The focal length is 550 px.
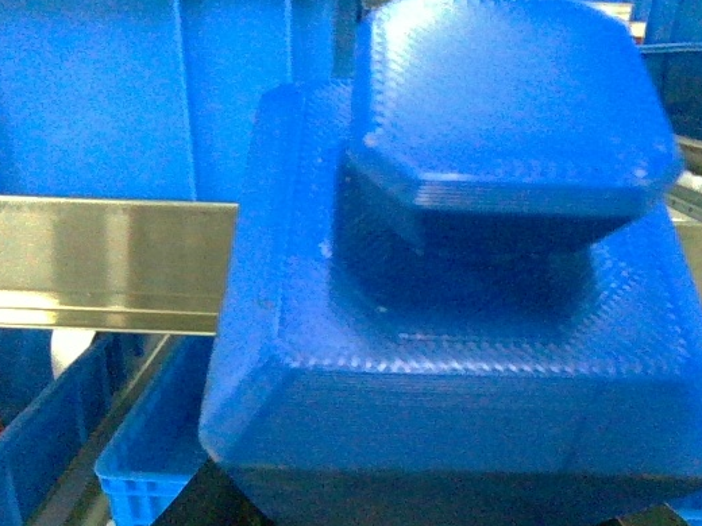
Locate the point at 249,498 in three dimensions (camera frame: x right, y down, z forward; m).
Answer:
(-0.013, 0.031, 0.070)

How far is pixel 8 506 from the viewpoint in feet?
2.368

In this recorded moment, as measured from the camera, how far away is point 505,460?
0.058m

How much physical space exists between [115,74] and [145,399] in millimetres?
580

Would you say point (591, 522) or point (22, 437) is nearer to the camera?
point (591, 522)

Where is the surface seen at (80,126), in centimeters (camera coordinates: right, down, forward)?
(-16.9, -8.6, 34.7)

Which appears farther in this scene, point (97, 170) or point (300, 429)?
point (97, 170)

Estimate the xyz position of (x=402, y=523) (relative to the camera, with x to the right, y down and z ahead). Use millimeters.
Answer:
(7, 36, 74)

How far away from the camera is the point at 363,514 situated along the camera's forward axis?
2.81 inches

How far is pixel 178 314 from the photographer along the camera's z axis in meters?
0.376

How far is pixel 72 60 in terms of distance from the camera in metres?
0.332

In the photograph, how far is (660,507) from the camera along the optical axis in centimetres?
6.8

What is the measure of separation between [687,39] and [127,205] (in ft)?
3.575

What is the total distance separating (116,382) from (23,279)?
0.760m

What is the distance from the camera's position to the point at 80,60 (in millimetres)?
332

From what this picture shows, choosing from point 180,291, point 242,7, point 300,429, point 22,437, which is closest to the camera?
point 300,429

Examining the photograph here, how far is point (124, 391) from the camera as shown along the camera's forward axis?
107.2 cm

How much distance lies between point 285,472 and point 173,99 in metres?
0.320

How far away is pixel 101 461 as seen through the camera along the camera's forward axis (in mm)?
665

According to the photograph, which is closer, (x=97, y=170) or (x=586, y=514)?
(x=586, y=514)

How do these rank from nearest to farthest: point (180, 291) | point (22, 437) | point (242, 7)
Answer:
point (242, 7) → point (180, 291) → point (22, 437)

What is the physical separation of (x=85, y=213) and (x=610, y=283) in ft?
1.149
